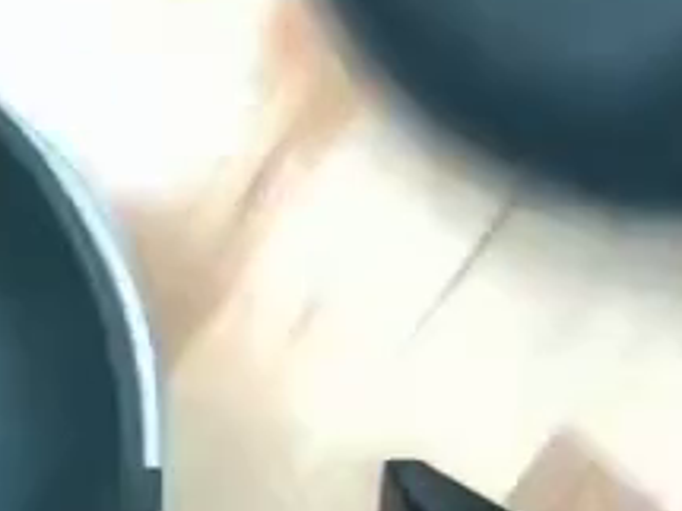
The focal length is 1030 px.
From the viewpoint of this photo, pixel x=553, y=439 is 26.7 cm away.
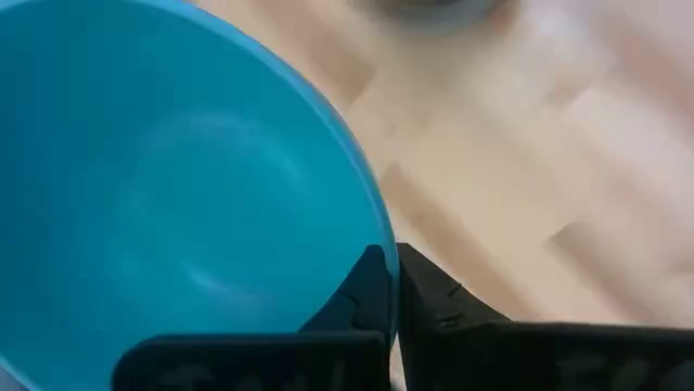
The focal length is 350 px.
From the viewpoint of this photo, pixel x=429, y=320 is 6.3 cm away.
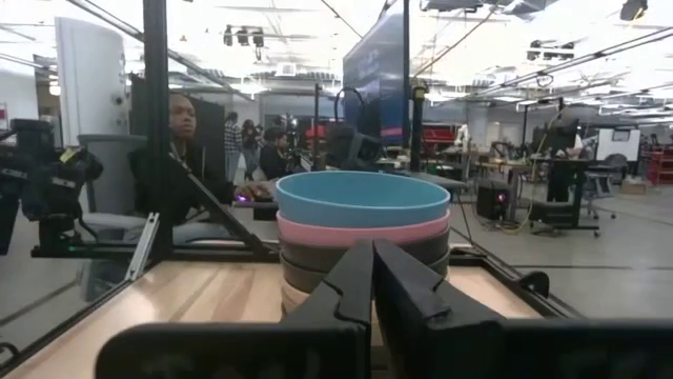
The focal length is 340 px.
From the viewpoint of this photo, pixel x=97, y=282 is 65.0 cm away.
